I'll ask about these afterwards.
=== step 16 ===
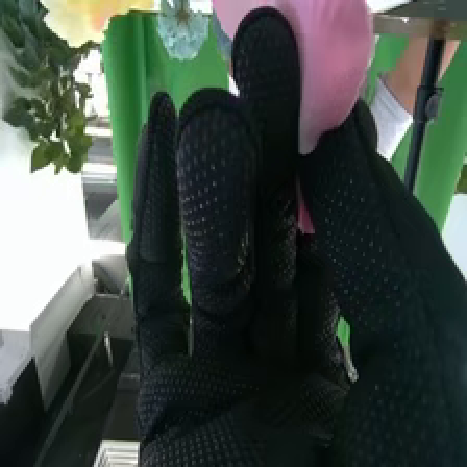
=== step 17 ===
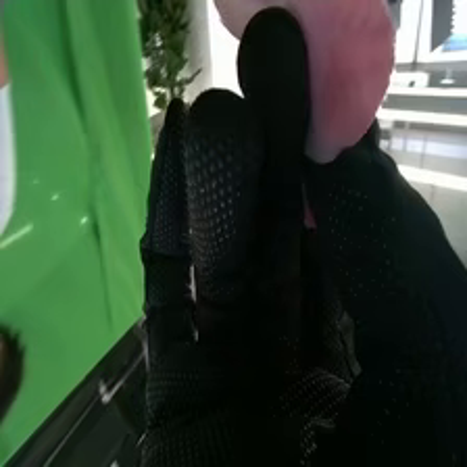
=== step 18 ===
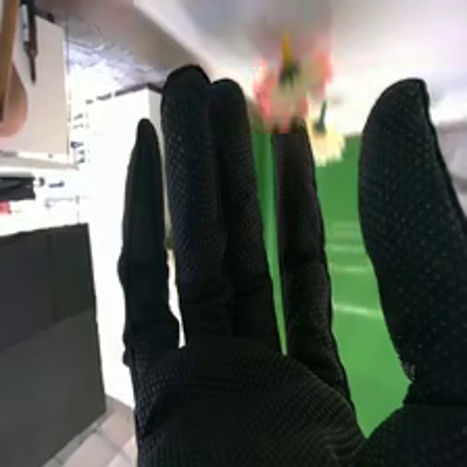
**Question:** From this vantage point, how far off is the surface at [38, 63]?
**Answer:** 1.60 m or so.

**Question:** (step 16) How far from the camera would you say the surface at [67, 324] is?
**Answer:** It's roughly 2.84 m from the lens.

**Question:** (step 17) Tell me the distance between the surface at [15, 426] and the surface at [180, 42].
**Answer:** approx 2.63 m

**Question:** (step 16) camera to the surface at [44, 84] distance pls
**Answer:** About 2.24 m from the camera.

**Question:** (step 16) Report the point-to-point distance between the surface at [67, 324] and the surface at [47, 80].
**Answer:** The distance is about 1.59 m.

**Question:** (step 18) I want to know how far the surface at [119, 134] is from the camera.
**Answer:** Roughly 2.72 m.

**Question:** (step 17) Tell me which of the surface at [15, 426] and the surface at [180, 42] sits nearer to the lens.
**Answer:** The surface at [15, 426] is nearer the lens.

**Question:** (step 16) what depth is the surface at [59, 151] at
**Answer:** I'd say 2.41 m.

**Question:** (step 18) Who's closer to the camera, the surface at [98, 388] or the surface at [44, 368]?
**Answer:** The surface at [44, 368] is in front.

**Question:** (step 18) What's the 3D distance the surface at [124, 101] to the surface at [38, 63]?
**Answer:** 1.12 m

